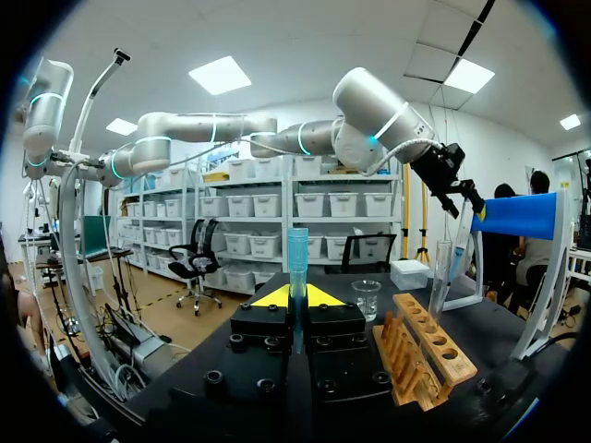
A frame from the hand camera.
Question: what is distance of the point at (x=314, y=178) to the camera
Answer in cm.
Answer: 191.8cm

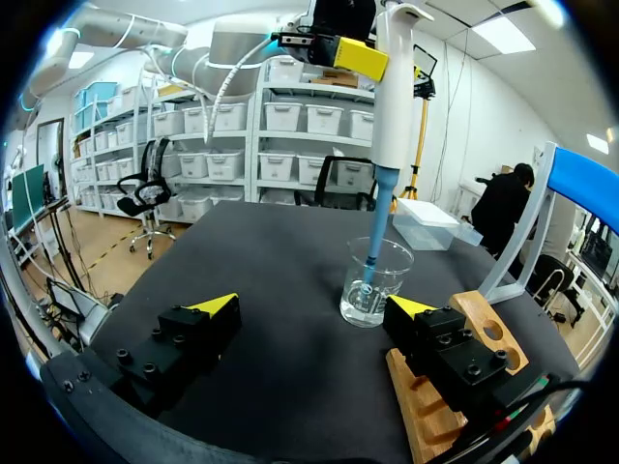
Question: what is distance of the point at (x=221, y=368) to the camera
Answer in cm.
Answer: 13.3cm

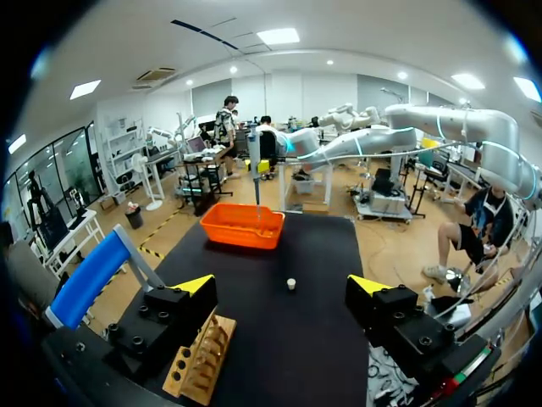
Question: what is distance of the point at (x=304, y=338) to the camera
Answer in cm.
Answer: 34.3cm

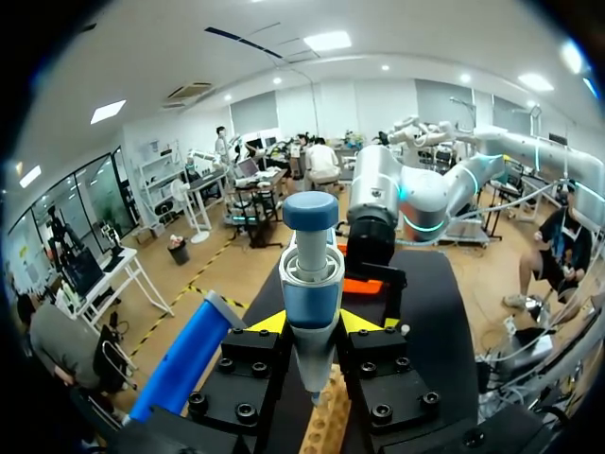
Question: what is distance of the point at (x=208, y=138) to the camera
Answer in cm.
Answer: 457.9cm

